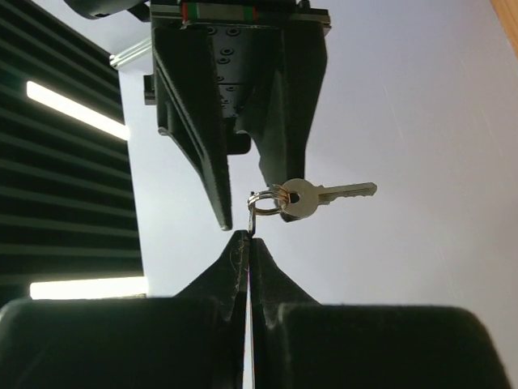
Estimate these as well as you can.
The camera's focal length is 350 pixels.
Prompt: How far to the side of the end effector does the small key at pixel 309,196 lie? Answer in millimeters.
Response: right 23mm

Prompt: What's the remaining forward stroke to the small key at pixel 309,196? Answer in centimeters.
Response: approximately 0.5cm

